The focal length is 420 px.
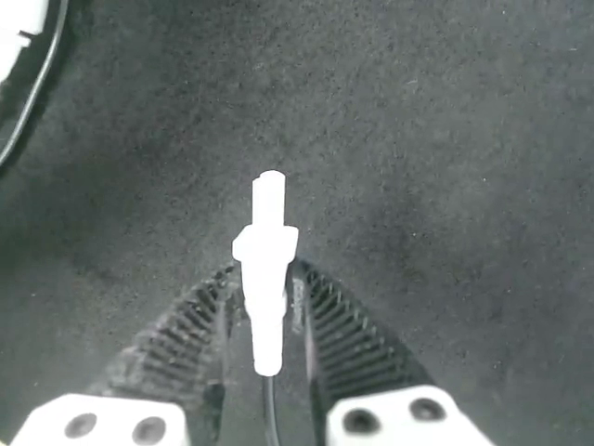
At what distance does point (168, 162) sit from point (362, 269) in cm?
10.9

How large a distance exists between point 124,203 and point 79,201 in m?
0.021

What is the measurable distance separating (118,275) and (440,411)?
0.171 m

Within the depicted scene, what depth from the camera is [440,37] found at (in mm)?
198

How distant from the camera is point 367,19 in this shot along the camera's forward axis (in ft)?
0.636

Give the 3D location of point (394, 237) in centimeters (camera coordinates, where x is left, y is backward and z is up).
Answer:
(-5.2, -21.2, -1.0)

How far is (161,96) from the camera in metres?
0.193

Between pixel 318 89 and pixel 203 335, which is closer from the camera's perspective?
pixel 203 335

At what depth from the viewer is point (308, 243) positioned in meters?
0.209

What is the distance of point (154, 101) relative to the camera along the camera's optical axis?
193 millimetres

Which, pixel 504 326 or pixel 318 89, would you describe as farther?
pixel 504 326

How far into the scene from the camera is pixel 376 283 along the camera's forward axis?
0.216 meters

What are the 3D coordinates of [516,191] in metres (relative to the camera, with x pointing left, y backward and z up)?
(-0.113, -0.213, 0.012)

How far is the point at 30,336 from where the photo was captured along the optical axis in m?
0.208

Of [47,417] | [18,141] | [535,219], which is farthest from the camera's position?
[535,219]

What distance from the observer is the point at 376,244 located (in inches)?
8.36

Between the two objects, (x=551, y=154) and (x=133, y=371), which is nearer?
(x=133, y=371)

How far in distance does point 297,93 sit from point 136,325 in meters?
0.138

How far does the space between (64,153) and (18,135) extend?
2.1 centimetres

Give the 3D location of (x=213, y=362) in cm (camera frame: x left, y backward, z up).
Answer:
(1.6, -8.9, -3.1)

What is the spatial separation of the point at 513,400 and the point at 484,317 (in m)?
0.054

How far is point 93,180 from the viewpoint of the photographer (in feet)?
0.647

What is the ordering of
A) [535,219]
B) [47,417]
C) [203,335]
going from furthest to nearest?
[535,219] > [203,335] > [47,417]
